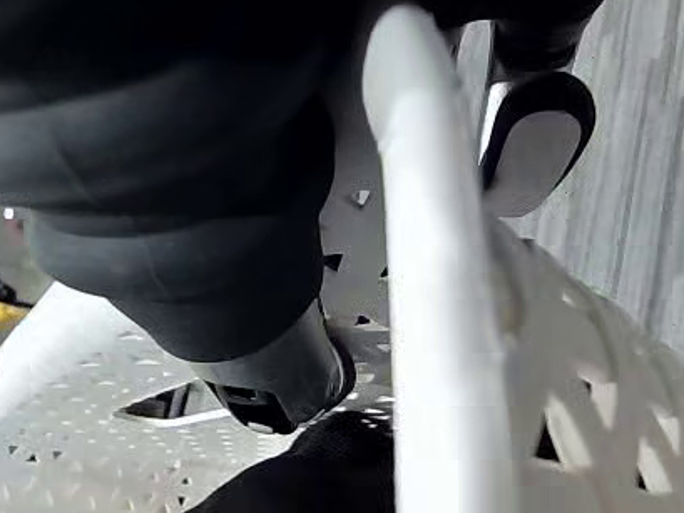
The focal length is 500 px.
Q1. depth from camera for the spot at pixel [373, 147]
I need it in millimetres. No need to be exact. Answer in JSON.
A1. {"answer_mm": 76}

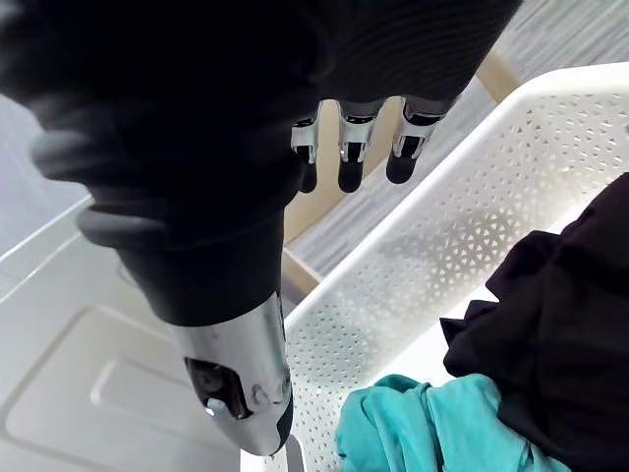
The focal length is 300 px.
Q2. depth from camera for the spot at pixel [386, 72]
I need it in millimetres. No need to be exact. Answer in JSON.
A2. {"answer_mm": 67}

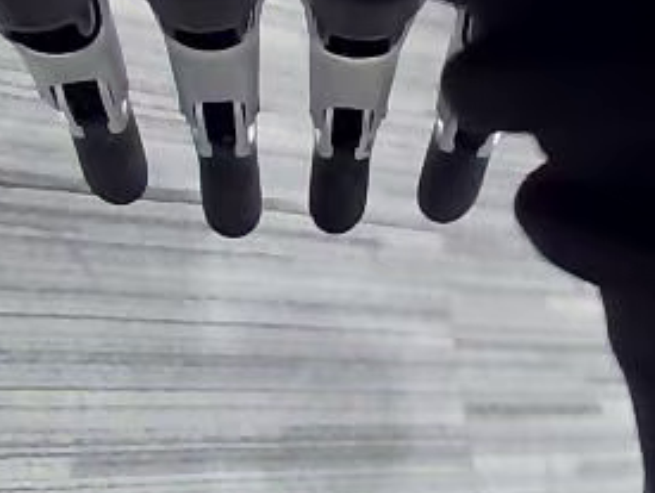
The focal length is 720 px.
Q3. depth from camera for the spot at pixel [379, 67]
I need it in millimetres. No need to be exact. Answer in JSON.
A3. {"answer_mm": 129}

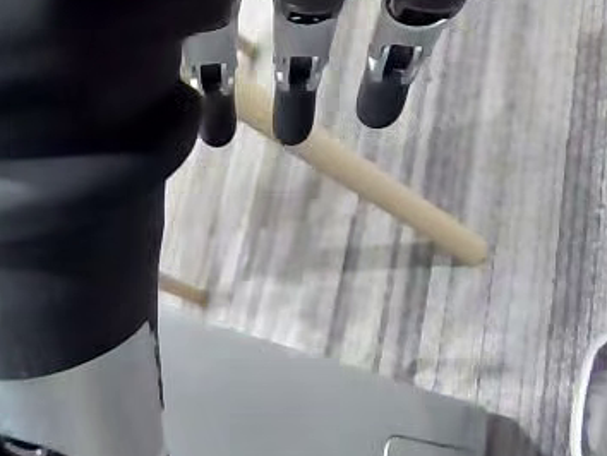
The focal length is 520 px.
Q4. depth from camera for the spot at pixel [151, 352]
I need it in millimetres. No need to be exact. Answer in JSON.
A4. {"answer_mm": 75}

